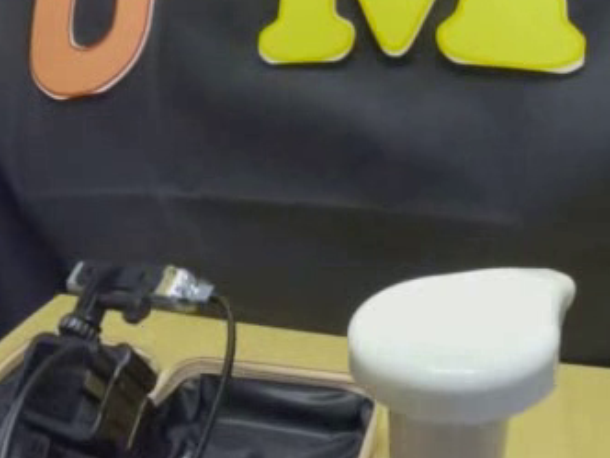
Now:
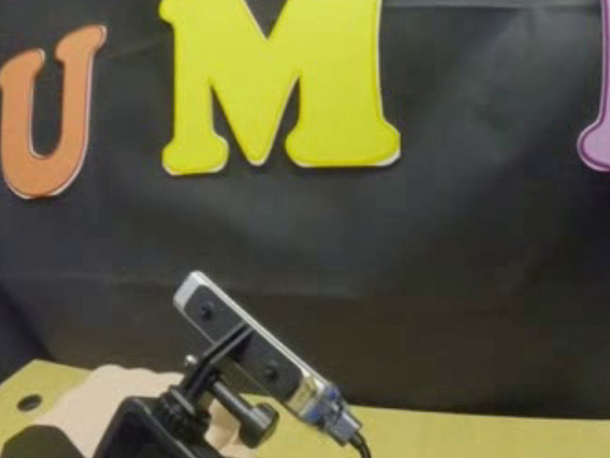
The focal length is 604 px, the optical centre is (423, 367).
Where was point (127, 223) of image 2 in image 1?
[199, 125]
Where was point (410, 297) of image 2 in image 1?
[565, 231]
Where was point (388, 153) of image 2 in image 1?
[571, 59]
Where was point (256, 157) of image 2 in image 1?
[394, 46]
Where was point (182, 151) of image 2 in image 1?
[288, 35]
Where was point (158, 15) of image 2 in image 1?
out of view
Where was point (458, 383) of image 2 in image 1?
[597, 333]
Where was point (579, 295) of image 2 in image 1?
out of view
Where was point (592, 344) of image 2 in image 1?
out of view
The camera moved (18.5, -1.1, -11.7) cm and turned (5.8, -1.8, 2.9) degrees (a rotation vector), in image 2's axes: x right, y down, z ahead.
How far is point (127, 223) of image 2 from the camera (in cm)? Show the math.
Match in image 1: (199, 125)
Lens distortion: too large to triangulate
Depth: about 79.8 cm
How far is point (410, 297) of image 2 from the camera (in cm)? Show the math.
Match in image 1: (565, 231)
Lens distortion: too large to triangulate
Depth: about 76.2 cm
